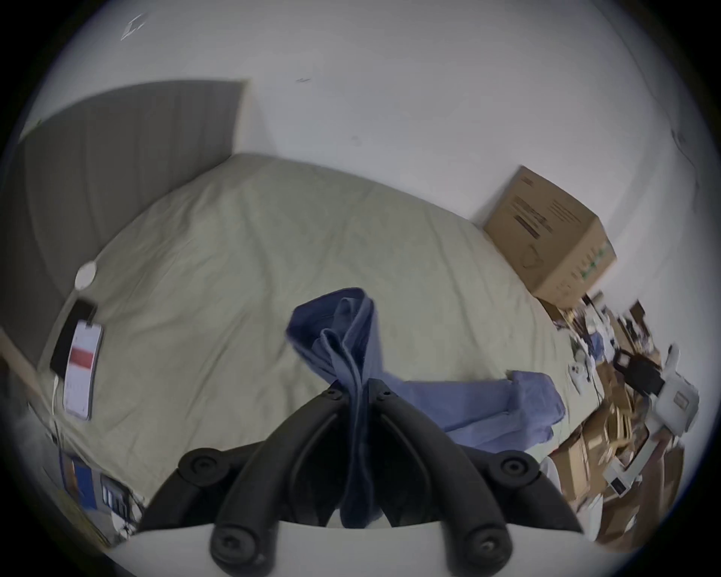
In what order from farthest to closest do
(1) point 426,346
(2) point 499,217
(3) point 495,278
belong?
(2) point 499,217 → (3) point 495,278 → (1) point 426,346

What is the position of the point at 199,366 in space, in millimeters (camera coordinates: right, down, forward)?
(-213, 102, 218)

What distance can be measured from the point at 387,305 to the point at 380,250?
0.182 metres

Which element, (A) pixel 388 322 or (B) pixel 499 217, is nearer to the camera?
(A) pixel 388 322

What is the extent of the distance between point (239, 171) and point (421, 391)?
88.0 cm

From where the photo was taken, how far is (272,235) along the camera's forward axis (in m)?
0.441

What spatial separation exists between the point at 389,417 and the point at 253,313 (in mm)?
291

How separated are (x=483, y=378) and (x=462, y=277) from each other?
33.1cm

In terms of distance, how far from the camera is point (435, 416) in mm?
264

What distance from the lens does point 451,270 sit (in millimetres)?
603

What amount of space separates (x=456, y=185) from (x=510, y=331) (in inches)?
34.56

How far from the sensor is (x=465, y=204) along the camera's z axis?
110.4 cm

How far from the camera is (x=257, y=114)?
2.304 ft

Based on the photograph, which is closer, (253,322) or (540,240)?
(253,322)

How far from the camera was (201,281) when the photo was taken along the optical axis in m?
0.300

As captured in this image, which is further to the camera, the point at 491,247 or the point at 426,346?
the point at 491,247

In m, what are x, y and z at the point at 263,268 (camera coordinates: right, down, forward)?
(-0.180, -0.039, 0.368)

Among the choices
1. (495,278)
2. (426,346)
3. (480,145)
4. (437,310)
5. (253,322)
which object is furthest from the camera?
(480,145)

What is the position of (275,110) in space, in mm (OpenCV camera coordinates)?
(-396, -830, 704)

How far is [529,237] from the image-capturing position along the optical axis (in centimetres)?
84.2

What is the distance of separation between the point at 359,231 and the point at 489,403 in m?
0.508

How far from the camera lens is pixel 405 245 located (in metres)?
0.604

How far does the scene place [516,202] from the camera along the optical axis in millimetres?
937
